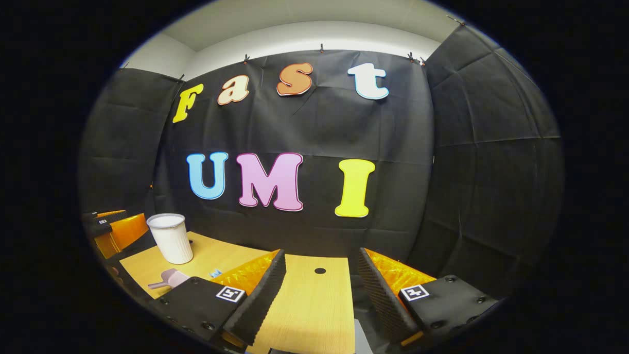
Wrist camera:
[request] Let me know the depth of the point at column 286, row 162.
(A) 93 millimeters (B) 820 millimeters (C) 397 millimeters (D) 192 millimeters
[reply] B
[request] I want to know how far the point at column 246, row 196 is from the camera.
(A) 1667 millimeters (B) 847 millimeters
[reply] B
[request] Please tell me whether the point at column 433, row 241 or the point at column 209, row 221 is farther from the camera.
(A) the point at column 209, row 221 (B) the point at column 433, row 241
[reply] A
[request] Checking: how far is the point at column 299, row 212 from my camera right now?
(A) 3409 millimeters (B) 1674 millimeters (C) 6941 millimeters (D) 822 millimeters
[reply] D
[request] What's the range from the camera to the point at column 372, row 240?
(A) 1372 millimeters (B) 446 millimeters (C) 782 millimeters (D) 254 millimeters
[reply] C
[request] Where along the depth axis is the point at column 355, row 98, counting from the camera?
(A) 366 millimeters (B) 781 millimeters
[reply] B
